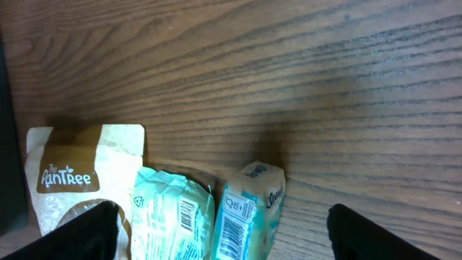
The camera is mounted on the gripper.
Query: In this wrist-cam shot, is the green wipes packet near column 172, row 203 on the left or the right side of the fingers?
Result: left
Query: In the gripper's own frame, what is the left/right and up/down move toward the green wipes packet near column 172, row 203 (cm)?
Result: 4.5 left and 5.8 down
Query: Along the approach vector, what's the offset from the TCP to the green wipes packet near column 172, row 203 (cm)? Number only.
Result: 7.0
